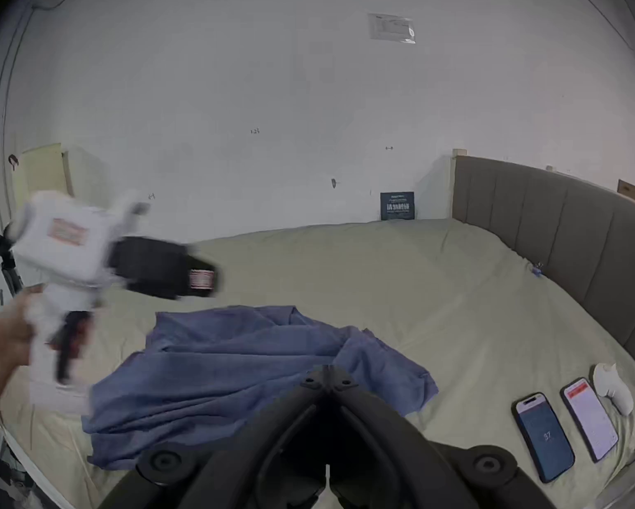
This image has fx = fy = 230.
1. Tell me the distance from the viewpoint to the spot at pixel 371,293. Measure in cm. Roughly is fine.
53 cm
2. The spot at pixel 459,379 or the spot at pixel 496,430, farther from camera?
the spot at pixel 459,379
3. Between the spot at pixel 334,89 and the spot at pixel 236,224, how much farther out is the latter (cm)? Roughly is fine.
25 cm
